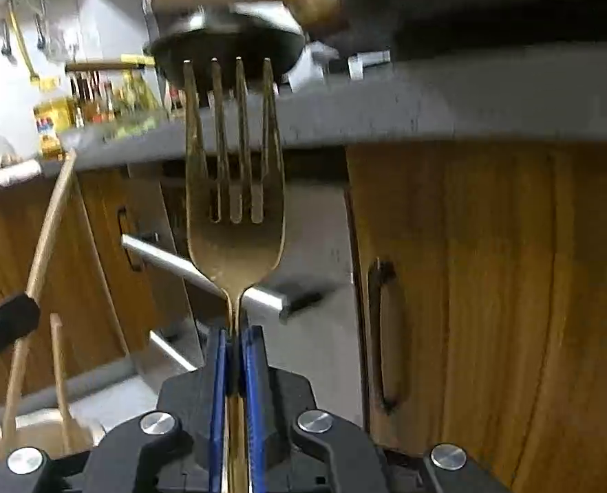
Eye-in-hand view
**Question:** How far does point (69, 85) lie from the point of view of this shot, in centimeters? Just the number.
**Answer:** 137.5

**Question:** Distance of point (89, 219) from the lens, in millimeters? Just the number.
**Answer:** 1152

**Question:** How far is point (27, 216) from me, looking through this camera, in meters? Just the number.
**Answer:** 1.029

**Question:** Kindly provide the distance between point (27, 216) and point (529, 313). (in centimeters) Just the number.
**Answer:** 122.6

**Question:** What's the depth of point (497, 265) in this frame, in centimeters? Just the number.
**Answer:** 25.8

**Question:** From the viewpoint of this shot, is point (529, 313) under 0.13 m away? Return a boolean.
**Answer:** false

